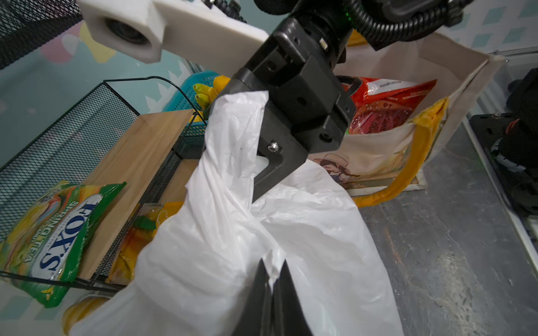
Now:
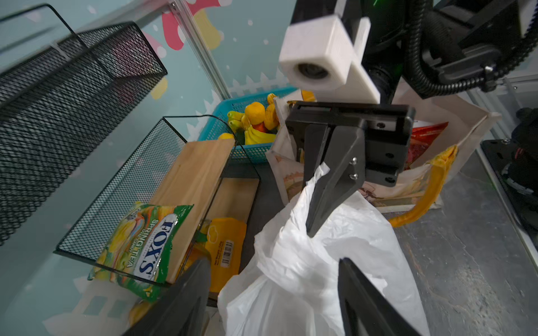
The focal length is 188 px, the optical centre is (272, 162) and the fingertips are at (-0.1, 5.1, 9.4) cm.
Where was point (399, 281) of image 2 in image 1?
[366, 279]
